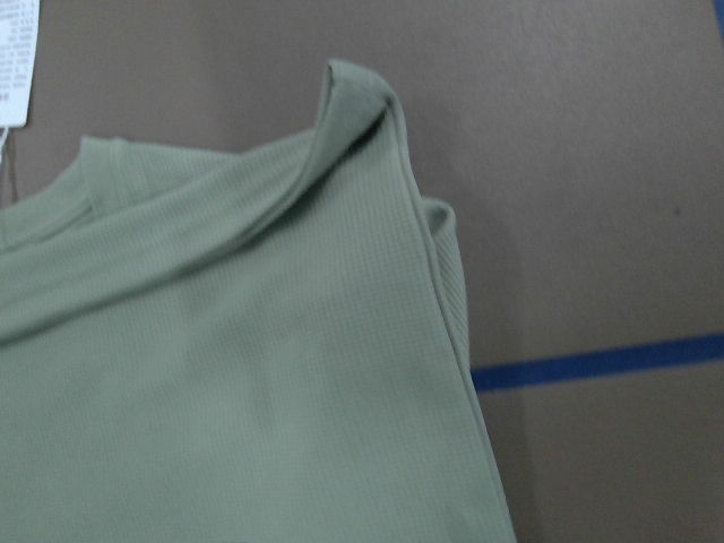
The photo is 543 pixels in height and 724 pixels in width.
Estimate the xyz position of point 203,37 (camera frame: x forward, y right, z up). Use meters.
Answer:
(0.258, -0.079, 0.115)

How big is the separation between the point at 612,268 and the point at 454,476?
3.96 inches

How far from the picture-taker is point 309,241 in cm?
22.9

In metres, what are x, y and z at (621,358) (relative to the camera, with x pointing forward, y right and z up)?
(0.196, 0.097, -0.033)

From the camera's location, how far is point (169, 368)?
0.242 meters

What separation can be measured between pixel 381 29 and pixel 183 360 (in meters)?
0.174

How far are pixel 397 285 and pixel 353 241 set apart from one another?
27 millimetres

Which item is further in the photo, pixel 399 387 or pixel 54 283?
pixel 54 283

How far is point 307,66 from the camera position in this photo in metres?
0.242

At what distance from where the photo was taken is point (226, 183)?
24.2 centimetres

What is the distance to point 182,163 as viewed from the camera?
9.84 inches

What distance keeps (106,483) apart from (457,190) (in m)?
0.210

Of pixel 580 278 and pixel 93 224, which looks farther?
pixel 93 224

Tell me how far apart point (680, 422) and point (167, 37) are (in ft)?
0.934

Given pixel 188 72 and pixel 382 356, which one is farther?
pixel 188 72

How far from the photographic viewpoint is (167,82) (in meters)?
0.261

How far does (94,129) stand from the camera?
270 millimetres

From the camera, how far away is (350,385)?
0.705ft

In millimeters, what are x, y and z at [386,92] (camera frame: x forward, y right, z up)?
(225, 10, 76)

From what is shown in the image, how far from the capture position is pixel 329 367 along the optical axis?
8.55 inches

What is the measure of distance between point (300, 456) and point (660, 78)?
0.682 feet
